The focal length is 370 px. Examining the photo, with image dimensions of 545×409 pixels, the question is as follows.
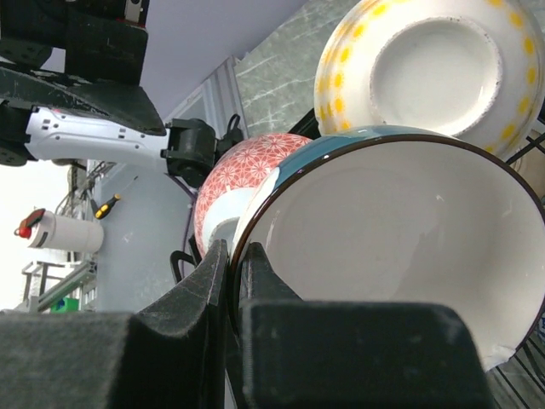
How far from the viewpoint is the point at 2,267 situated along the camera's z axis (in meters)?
2.42

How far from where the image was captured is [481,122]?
0.544 feet

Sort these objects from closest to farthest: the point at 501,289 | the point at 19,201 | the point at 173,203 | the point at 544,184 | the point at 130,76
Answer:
the point at 501,289
the point at 130,76
the point at 544,184
the point at 173,203
the point at 19,201

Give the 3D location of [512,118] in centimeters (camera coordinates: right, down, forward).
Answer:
(10.7, -3.8, 16.9)

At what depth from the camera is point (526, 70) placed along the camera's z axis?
0.16 meters

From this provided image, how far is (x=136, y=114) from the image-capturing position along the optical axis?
0.707 ft

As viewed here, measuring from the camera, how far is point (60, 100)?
0.22 meters

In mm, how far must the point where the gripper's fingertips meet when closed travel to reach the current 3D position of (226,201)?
60

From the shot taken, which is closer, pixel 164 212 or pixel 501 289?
pixel 501 289

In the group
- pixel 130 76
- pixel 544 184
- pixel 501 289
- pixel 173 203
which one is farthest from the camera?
pixel 173 203

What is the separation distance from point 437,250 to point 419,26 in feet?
0.32

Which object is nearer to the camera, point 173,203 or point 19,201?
point 173,203

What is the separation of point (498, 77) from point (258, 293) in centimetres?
13.9

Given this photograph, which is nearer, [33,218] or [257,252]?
[257,252]

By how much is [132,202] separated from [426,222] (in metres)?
0.80

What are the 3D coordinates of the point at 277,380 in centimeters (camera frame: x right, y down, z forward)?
(0.0, 1.4, 3.0)

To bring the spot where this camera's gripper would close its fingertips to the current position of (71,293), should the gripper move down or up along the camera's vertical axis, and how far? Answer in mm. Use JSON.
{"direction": "down", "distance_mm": 208}

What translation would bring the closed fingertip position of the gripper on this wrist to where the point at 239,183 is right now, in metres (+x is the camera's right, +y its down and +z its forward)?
(-0.006, -0.029, 0.055)

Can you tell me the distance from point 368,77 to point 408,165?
5.1 cm

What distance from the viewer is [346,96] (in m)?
0.19

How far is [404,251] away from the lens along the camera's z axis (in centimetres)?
16.7

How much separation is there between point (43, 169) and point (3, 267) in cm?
93.5

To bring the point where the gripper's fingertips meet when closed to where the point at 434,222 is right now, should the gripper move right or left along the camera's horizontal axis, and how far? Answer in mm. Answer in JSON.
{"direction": "right", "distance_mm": 81}

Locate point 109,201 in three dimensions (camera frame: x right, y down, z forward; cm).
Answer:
(-41.0, -0.7, 90.6)

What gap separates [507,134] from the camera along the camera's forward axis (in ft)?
0.57

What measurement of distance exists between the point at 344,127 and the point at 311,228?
64 millimetres

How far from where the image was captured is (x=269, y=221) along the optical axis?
144mm
